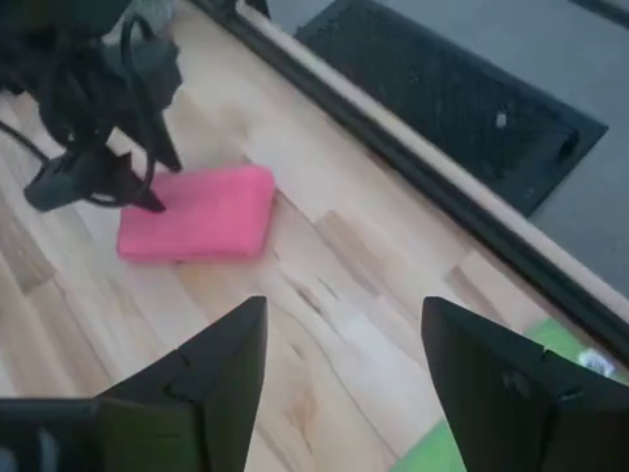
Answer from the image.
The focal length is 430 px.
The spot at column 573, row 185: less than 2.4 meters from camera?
yep

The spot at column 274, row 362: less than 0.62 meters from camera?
yep

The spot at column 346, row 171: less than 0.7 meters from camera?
yep

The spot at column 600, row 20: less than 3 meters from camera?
yep

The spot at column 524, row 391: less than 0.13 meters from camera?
yep

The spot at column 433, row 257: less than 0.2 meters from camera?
nope

